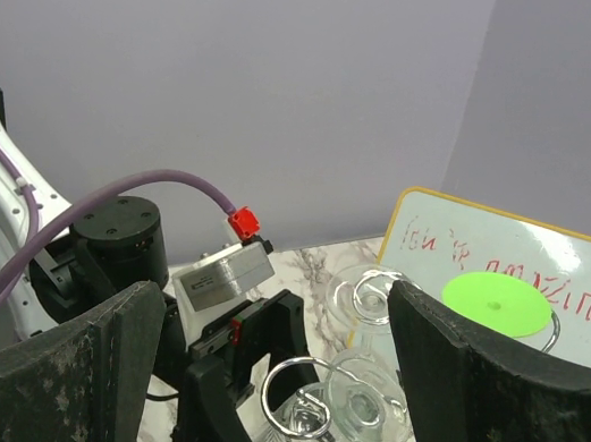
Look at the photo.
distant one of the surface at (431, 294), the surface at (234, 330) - the surface at (431, 294)
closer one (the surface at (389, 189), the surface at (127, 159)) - the surface at (127, 159)
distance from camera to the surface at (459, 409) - 0.084 m
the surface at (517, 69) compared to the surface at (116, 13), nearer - the surface at (116, 13)
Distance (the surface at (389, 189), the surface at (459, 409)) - 0.925 m
